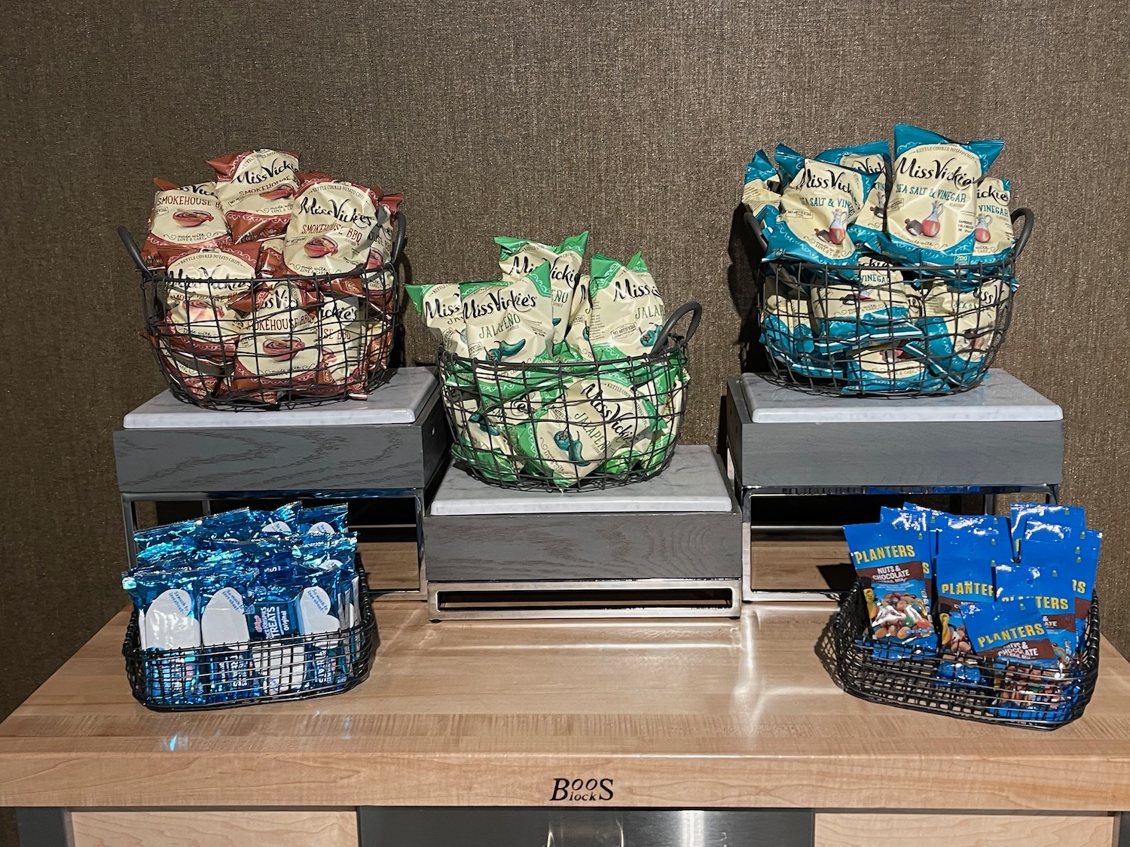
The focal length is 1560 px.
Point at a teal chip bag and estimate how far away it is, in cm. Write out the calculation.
Pixel: (935, 196)
Edges: (922, 263), (945, 137)
Apparent span = √((945 - 922)² + (263 - 137)²) = 128 px
Physical span ≈ 15.9 cm
Depth = focal length × physical span / apparent span = 1560 × 15.9 / 128 = 193.8 cm
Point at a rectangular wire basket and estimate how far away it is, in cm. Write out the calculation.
Pixel: (960, 675)
Edges: (836, 657), (1089, 696)
Apparent span = √((1089 - 836)² + (696 - 657)²) = 256 px
Physical span ≈ 29.0 cm
Depth = focal length × physical span / apparent span = 1560 × 29.0 / 256 = 176.7 cm
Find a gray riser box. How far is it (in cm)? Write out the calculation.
Pixel: (288, 452)
Edges: (117, 461), (449, 443)
Apparent span = √((449 - 117)² + (461 - 443)²) = 332 px
Physical span ≈ 42.7 cm
Depth = focal length × physical span / apparent span = 1560 × 42.7 / 332 = 200.6 cm
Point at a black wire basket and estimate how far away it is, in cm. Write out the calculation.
Pixel: (273, 334)
Edges: (147, 336), (395, 330)
Apparent span = √((395 - 147)² + (336 - 330)²) = 248 px
Physical span ≈ 31.8 cm
Depth = focal length × physical span / apparent span = 1560 × 31.8 / 248 = 200.0 cm
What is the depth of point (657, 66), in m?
2.229
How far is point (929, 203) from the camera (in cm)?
192.9
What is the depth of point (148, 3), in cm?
224.9
